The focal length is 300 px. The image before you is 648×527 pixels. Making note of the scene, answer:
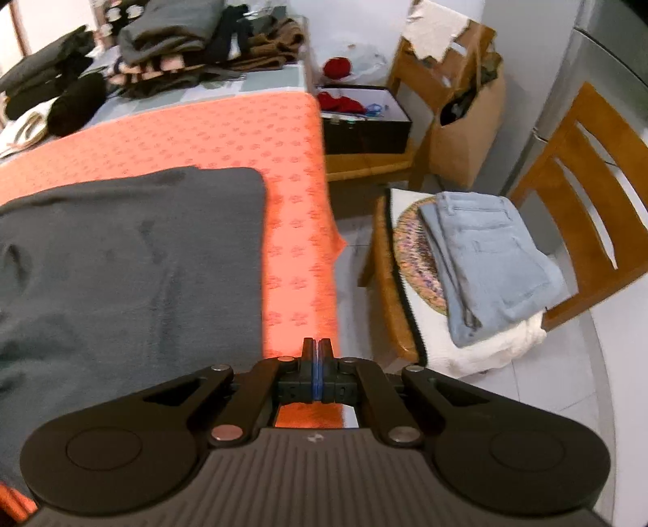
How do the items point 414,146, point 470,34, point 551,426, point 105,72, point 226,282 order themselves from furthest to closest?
point 414,146 → point 470,34 → point 105,72 → point 226,282 → point 551,426

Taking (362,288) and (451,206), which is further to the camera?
(362,288)

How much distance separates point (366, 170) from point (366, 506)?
0.843 m

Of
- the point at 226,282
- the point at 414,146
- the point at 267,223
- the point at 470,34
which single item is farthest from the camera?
the point at 414,146

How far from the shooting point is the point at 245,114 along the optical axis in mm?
355

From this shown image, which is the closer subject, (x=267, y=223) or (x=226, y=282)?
(x=226, y=282)

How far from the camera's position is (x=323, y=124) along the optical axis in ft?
2.396

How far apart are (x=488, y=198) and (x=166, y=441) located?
754 mm

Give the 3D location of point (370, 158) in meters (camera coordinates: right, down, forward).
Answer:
(0.154, -0.328, 0.823)

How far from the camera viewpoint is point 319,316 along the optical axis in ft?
0.708

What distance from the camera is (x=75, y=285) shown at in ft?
0.680

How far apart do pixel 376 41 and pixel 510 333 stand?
105.4 centimetres

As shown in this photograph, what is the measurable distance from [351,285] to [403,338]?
0.564 m

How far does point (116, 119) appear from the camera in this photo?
38.4 cm

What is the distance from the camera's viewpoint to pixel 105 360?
170 mm

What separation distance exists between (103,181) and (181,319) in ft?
0.730

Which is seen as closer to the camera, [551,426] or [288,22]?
[551,426]

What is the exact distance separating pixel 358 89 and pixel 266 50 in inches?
21.38

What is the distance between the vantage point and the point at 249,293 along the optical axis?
0.210m

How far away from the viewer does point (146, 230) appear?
235 mm

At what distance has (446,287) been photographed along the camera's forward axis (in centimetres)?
57.4

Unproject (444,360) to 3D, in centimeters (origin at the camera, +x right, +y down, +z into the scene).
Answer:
(24.9, 17.5, 53.5)

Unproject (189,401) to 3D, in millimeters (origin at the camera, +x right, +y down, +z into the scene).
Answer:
(-32, 32, 65)
